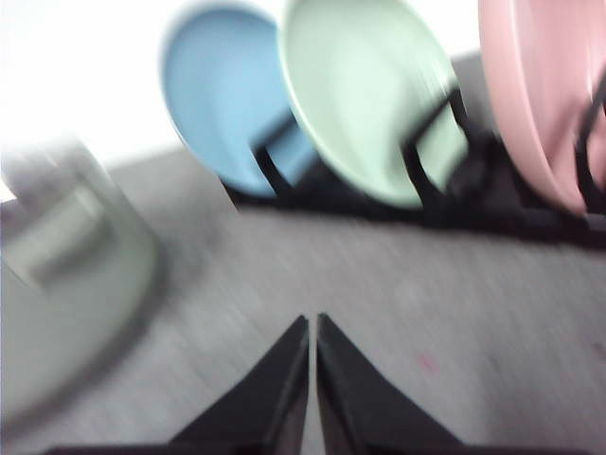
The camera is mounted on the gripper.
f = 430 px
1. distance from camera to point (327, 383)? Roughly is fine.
Approximately 9 centimetres.
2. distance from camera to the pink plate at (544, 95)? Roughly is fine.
Approximately 30 centimetres.
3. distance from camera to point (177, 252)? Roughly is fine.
Approximately 44 centimetres.
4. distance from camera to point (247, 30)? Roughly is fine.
Approximately 47 centimetres.
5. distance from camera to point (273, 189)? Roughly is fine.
Approximately 44 centimetres.
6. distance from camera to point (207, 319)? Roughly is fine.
Approximately 34 centimetres.
